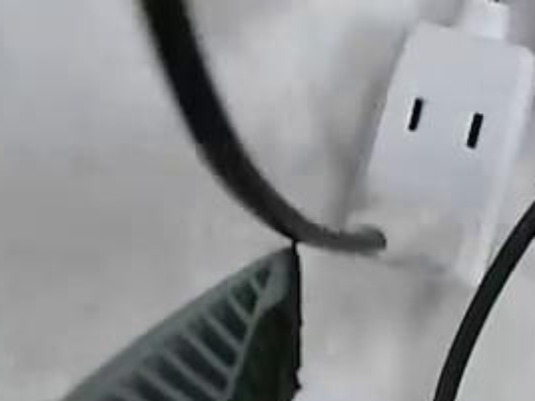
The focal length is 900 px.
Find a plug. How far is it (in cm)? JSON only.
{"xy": [464, 82], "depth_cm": 17.5}
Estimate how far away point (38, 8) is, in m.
0.205
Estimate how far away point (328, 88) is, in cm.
19.8
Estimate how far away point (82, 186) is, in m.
0.207
